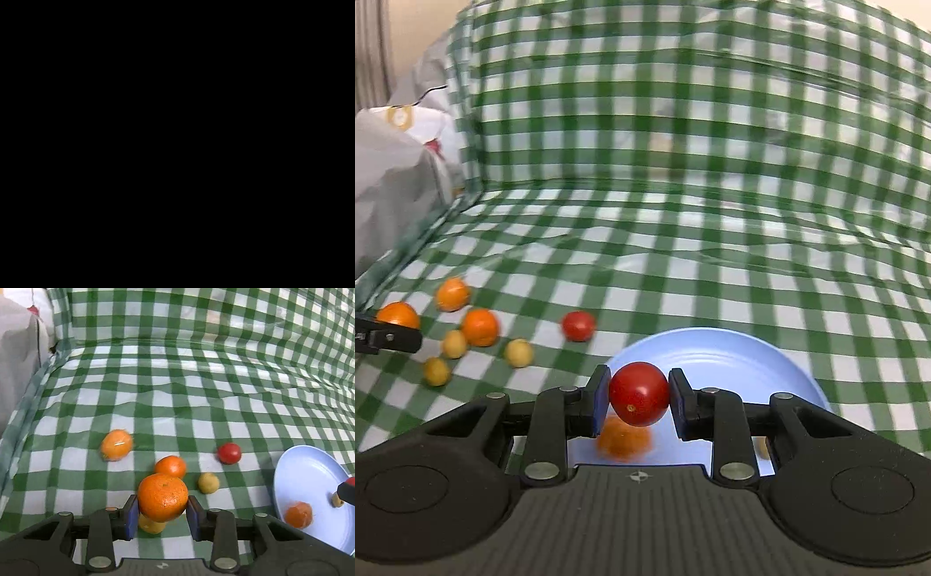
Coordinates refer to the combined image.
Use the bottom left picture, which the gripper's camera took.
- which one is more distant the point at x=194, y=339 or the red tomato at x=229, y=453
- the point at x=194, y=339
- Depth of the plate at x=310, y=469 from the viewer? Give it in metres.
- about 0.311 m
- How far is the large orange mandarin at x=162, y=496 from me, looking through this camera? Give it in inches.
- about 5.3 in
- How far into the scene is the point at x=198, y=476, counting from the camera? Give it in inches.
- about 10.9 in
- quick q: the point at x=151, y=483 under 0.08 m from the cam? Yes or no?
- no
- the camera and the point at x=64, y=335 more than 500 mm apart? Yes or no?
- no
